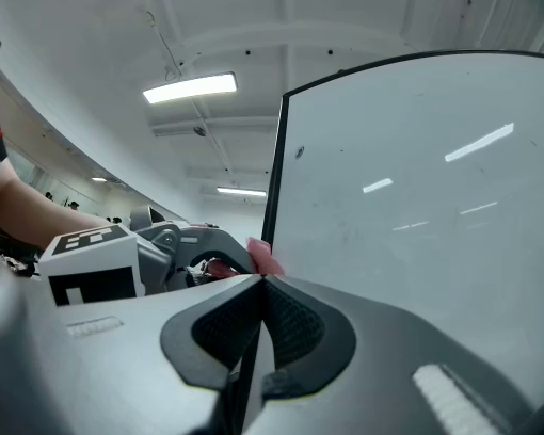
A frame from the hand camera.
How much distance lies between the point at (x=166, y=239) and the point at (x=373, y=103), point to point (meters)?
Estimated: 0.343 meters.
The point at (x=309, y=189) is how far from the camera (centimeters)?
Close to 22.6 centimeters.
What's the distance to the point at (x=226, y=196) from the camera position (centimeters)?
Depth: 507.5 centimeters.
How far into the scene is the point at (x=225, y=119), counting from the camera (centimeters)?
242.0 centimeters from the camera.
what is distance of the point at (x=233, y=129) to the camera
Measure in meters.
2.601 meters, roughly.
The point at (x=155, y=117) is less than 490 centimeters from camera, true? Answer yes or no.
yes
